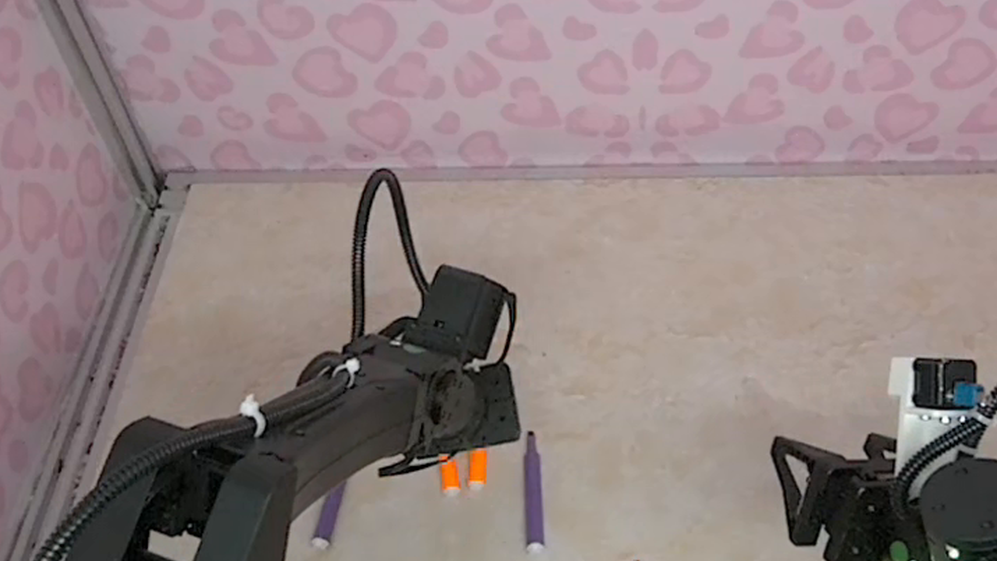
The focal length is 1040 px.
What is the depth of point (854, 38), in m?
1.129
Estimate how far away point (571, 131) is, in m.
1.225
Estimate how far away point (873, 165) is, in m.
1.260
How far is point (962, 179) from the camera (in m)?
1.235
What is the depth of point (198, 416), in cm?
103.1
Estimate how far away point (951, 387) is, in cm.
63.9
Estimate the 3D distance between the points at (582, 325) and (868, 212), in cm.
36.7
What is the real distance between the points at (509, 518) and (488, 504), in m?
0.025
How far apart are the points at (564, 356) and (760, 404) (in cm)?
20.4
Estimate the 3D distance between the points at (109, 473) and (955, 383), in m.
0.478
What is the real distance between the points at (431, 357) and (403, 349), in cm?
2.1
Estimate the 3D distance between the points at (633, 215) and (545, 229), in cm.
10.3
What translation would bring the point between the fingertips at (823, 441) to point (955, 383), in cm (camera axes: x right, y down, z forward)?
5.6, -5.6, -11.6
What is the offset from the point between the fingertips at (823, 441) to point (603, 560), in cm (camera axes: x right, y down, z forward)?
-15.8, 13.5, 17.3
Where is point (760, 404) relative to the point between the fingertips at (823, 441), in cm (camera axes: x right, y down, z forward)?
-0.1, 1.0, 27.2
